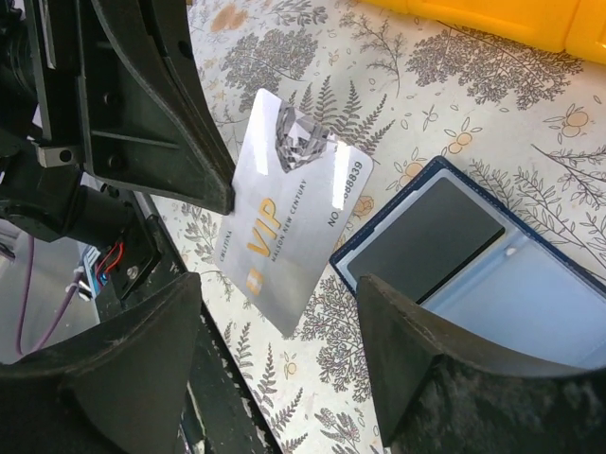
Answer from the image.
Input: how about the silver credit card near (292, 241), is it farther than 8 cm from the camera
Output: Yes.
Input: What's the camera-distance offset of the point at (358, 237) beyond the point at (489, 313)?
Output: ~6.9 cm.
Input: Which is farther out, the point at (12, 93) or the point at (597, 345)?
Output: The point at (12, 93).
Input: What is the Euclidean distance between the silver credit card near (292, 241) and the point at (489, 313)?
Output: ~12.9 cm.
